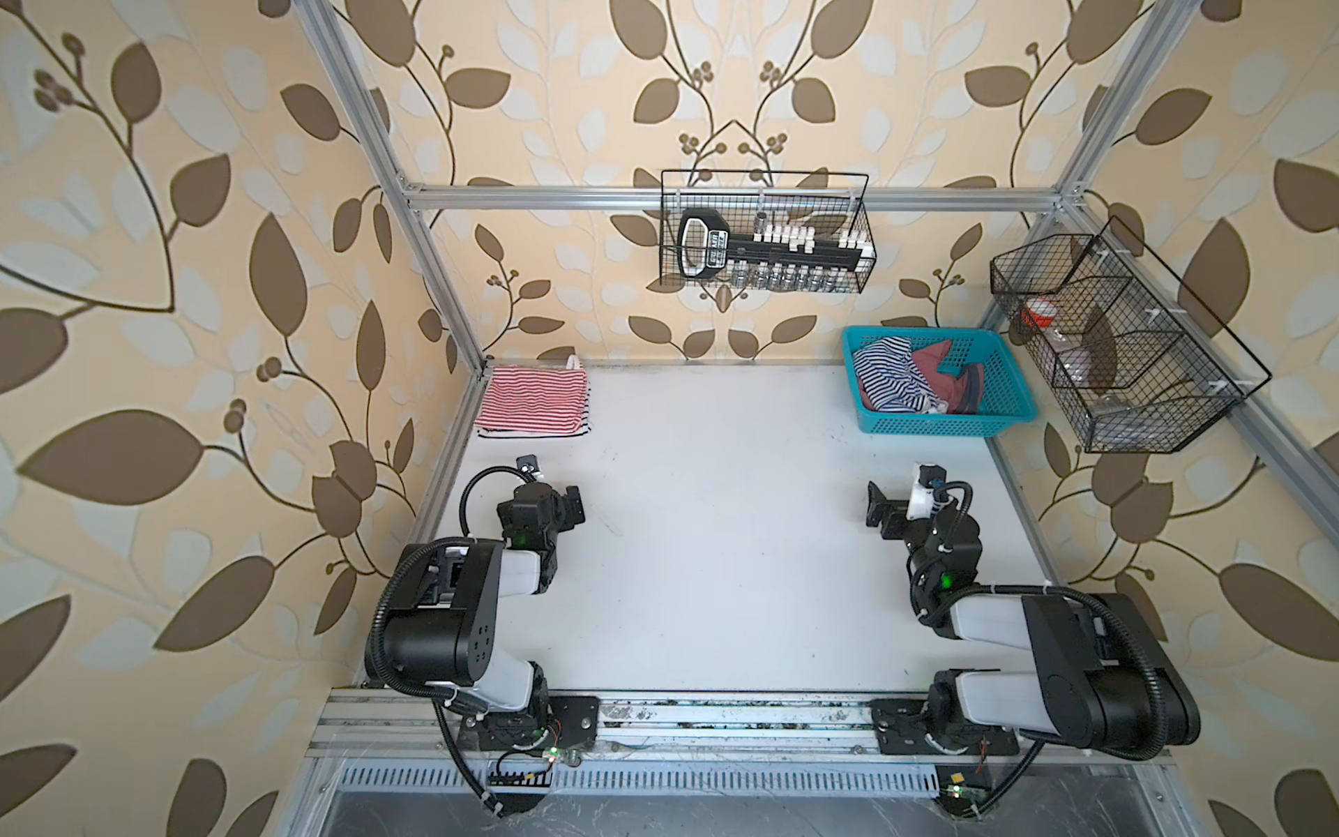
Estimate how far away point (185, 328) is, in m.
0.56
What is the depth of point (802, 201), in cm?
91.9
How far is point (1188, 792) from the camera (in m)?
0.71
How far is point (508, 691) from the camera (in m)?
0.60
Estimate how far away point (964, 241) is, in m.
1.01
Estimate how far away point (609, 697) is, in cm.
79.1
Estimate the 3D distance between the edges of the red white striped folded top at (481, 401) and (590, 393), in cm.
23.3
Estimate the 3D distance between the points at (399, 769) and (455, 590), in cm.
41.6
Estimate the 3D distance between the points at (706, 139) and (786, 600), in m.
0.81
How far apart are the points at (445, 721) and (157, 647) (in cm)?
35.9
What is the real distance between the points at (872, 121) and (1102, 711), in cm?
84.3
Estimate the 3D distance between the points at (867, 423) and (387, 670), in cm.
91.4
